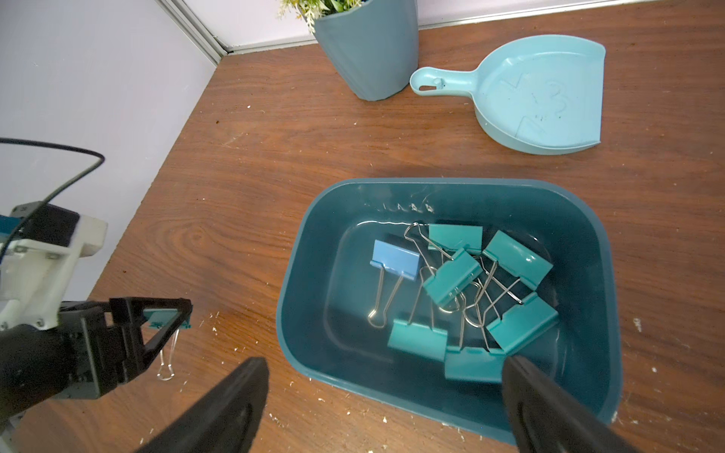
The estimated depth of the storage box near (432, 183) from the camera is 8.8 in.
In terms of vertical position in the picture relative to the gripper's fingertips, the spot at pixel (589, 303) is further up.
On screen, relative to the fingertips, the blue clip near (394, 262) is higher.
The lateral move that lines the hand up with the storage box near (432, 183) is 2.1 in to the right.
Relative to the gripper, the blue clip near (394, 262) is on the right.
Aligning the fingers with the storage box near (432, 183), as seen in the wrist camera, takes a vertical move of 0.8 in up.
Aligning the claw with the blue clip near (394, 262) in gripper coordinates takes 0.9 in to the right and 2.4 in down.
